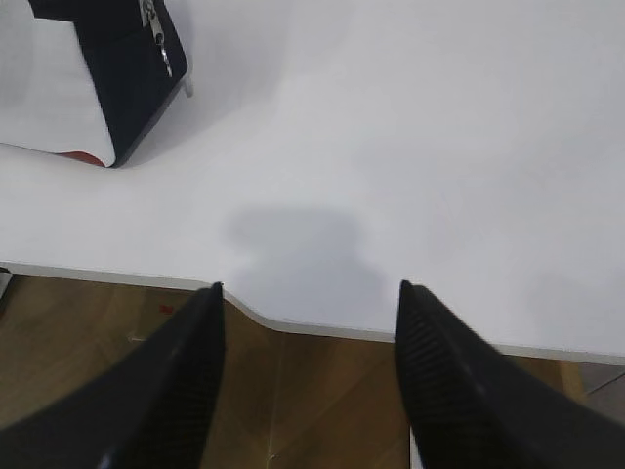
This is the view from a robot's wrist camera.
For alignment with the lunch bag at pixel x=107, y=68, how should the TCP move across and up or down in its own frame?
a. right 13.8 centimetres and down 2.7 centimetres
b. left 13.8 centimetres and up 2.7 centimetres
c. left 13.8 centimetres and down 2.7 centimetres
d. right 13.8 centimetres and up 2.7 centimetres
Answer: b
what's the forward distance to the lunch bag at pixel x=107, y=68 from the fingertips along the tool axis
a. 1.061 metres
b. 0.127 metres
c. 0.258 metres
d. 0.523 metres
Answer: c
